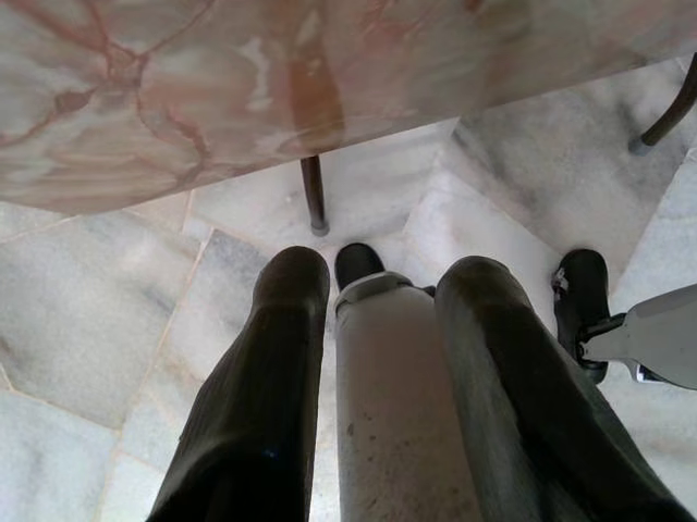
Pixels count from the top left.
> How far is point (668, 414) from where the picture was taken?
25.4 in
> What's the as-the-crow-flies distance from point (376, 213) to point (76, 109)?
18.1 in
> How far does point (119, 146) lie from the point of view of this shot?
10.2 in
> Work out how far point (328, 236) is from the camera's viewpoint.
25.0 in
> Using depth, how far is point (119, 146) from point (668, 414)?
30.6 in
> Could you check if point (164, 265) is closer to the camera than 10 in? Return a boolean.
False
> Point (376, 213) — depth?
24.9 in
